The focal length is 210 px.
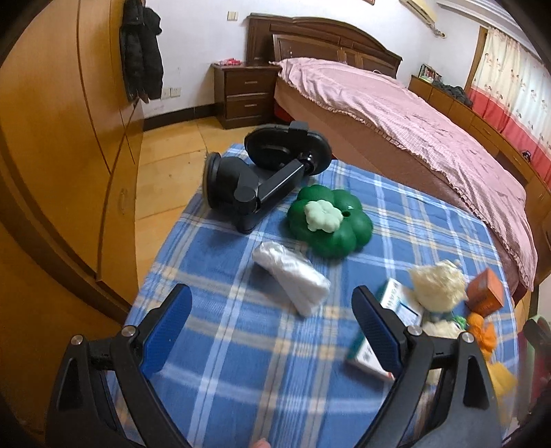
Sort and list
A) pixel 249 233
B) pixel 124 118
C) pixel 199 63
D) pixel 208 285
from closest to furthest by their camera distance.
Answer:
pixel 208 285
pixel 249 233
pixel 124 118
pixel 199 63

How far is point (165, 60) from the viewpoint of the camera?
1080mm

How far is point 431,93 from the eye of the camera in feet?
6.351

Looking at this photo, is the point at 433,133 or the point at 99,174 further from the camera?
the point at 433,133

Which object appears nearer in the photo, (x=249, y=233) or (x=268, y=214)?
(x=249, y=233)

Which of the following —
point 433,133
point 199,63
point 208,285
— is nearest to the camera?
point 208,285

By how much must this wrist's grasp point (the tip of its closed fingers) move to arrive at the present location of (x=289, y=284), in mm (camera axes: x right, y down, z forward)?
(13, 10, 35)

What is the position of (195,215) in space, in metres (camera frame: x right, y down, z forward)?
(-0.087, -0.014, 0.226)

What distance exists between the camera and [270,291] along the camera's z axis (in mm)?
181

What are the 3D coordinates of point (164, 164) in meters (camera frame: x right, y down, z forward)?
(-0.693, -0.409, 1.186)

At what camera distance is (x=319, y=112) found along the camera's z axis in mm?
1074

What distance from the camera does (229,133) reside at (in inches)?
58.43

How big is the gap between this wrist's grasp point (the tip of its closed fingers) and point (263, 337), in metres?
0.059

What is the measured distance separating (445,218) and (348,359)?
29.6cm

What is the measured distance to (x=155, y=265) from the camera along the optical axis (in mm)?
183

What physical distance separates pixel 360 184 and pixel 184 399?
336mm

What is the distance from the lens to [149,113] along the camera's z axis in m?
1.360

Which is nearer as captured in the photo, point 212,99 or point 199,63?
point 199,63

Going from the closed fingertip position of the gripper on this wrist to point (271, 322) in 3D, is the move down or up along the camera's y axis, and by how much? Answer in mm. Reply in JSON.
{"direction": "down", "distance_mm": 43}

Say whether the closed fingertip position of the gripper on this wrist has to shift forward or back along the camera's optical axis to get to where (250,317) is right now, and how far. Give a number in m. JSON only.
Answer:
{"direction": "forward", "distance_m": 0.034}

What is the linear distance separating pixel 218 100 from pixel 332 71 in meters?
0.934

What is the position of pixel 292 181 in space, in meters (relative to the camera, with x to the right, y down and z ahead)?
(0.021, -0.050, 0.224)

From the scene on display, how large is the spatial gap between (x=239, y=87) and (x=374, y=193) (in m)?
1.425

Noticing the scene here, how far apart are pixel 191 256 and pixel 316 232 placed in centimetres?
12.2

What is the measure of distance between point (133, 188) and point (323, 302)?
108.8 centimetres

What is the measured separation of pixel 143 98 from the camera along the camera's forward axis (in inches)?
38.94

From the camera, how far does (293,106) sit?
1.252 meters
